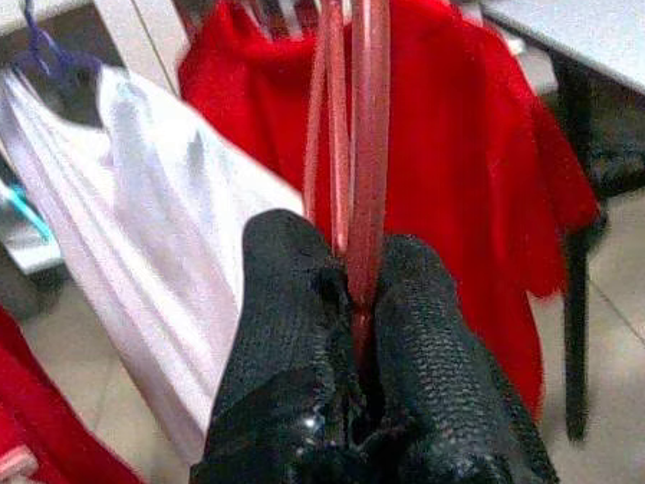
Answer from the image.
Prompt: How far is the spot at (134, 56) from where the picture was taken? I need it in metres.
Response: 0.97 metres

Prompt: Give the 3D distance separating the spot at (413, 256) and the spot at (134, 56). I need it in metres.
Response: 1.00 metres

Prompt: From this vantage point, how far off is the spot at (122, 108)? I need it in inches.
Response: 16 inches

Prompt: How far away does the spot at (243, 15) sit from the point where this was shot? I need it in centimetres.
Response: 48 centimetres

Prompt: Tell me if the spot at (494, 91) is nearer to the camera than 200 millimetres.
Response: nope

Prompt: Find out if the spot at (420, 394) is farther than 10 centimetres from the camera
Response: nope

